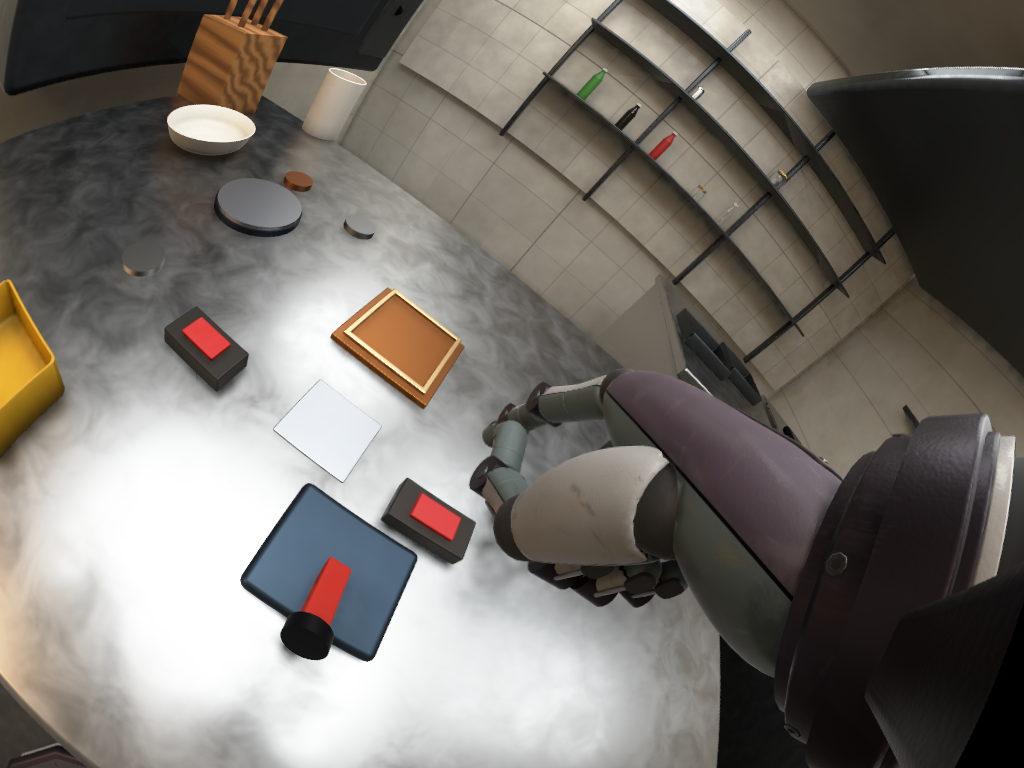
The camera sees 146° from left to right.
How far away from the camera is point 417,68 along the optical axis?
7.088 feet

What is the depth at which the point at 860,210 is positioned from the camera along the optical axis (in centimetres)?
193.0

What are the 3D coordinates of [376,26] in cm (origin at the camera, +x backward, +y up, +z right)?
(-107.0, 140.3, -53.2)

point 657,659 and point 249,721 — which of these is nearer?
point 249,721

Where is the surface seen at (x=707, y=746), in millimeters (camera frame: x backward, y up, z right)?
(-389, -563, 303)

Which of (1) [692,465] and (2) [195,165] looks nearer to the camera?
(1) [692,465]

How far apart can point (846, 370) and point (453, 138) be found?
3496 mm

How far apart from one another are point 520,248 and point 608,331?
3.403ft

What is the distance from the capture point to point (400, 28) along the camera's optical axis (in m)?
1.193

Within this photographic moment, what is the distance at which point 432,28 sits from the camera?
196.4 centimetres

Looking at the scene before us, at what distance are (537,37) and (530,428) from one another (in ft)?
9.307

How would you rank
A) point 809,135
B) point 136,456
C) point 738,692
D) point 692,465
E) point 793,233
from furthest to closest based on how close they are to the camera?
point 793,233, point 809,135, point 738,692, point 136,456, point 692,465

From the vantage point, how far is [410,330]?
54.8 centimetres

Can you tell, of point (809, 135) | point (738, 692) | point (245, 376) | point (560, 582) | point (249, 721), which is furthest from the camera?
point (809, 135)

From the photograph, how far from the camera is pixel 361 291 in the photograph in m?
0.547

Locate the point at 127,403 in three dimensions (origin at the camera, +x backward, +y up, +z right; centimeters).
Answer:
(-25.2, -1.8, -35.8)

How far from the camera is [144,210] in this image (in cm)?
35.3

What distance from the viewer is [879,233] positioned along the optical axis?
1.955m

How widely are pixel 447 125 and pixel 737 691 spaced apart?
12.152 ft

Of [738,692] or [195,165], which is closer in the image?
[195,165]

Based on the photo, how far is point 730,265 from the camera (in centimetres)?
249.2

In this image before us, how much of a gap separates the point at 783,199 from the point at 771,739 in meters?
2.770

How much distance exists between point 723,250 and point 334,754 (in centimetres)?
303.6
